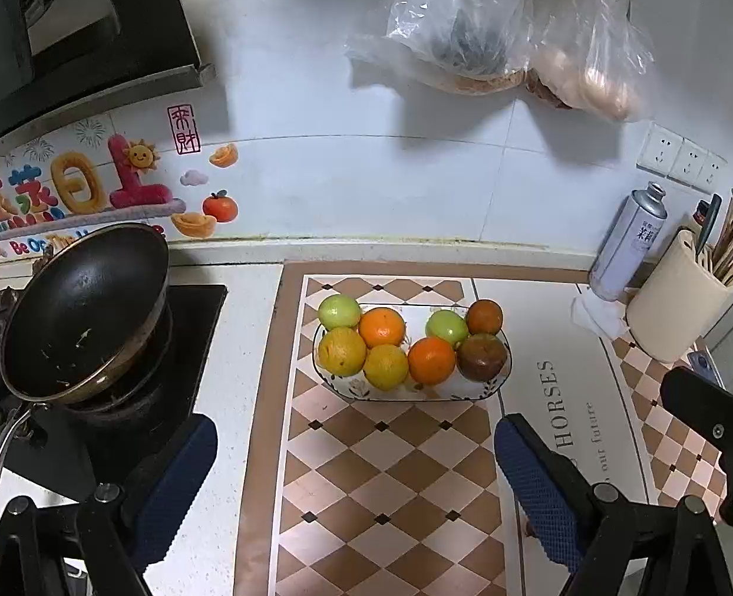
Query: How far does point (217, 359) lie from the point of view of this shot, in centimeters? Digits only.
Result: 48.9
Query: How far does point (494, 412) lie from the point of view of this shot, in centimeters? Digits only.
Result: 44.8
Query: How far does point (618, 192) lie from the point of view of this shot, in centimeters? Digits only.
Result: 51.4
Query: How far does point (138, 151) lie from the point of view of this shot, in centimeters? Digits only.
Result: 45.2
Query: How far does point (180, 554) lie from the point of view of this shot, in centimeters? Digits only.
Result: 30.1
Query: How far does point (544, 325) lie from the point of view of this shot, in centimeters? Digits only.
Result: 55.0
